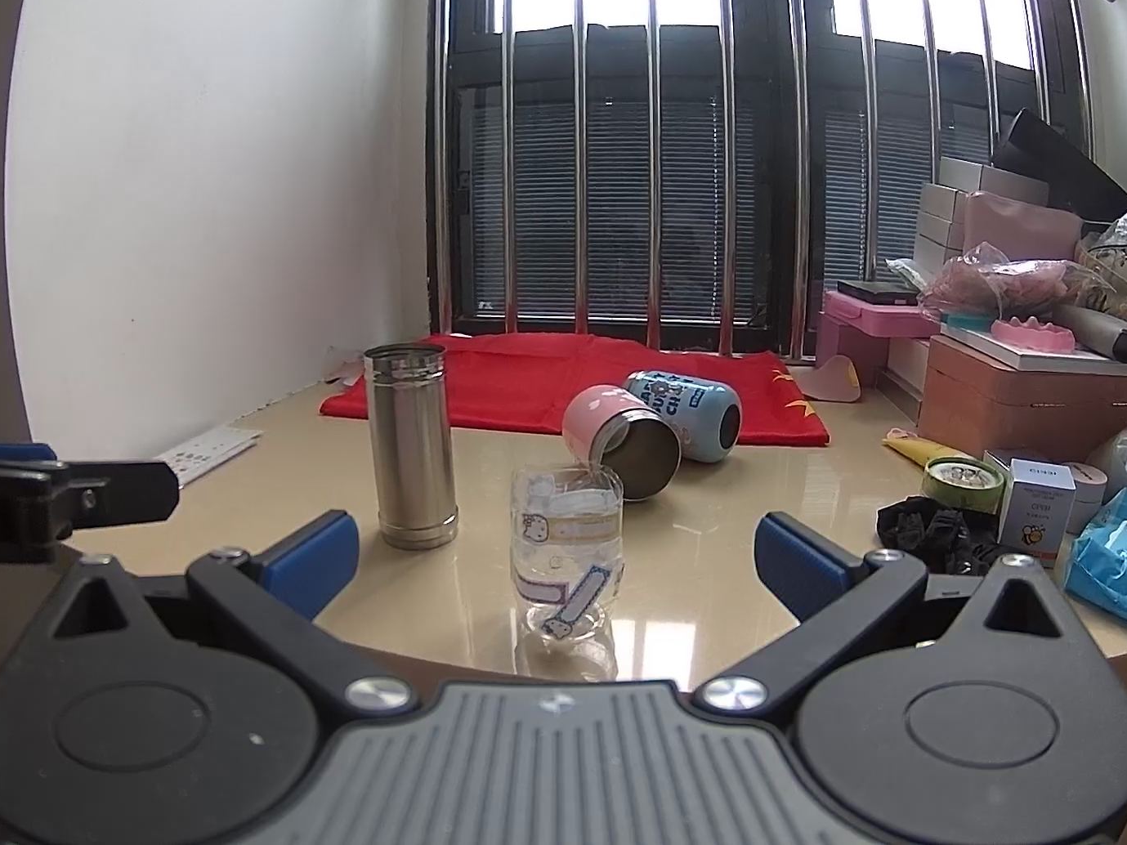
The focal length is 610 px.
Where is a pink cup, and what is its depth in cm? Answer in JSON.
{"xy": [623, 433], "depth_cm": 50.7}
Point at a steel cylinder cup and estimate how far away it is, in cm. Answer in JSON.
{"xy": [410, 445], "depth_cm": 42.9}
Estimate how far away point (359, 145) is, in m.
1.02
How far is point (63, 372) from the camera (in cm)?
46.1
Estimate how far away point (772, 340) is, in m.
1.10
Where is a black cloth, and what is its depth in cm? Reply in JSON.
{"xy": [933, 531], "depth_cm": 37.5}
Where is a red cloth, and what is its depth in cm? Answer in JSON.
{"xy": [557, 380], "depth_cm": 83.2}
